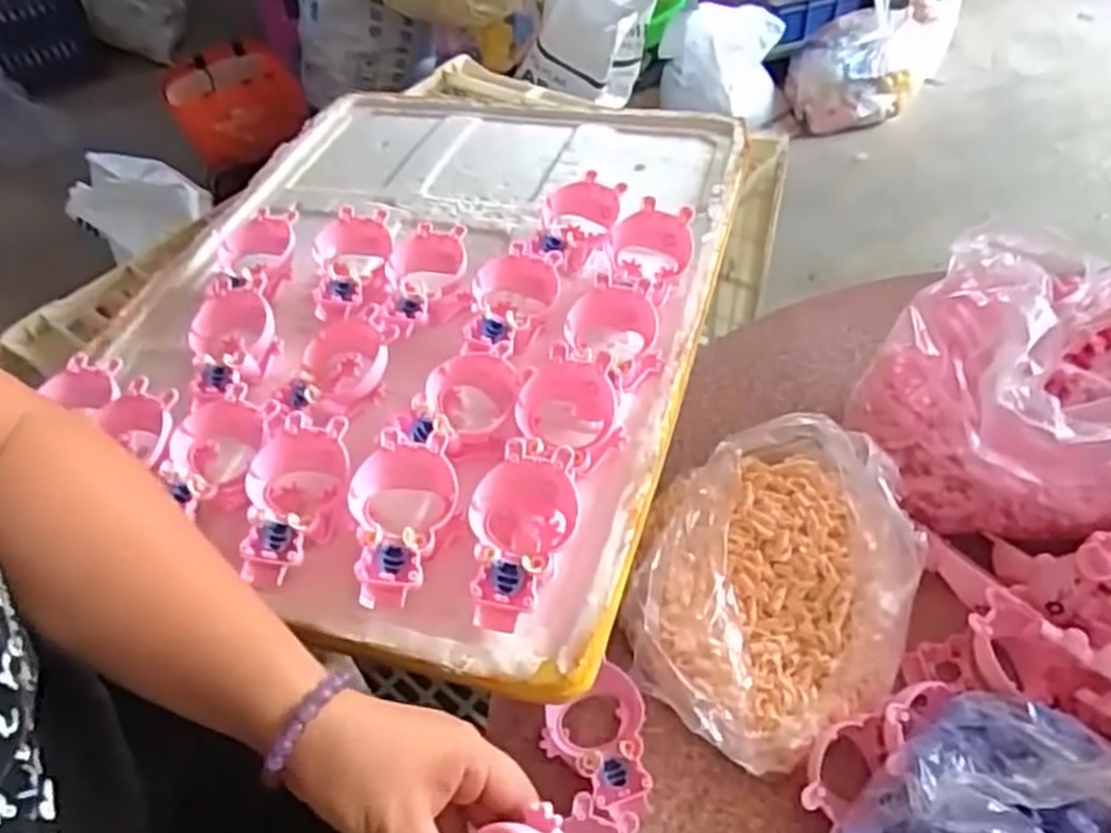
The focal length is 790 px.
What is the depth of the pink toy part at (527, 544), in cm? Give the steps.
Edge pixels: (513, 438), (513, 631)
Real size ≈ 10.8 cm
Apparent size = 631 − 438 = 193 px
Depth = focal length × real size ÷ apparent size = 790 × 10.8 ÷ 193 = 44.2 cm
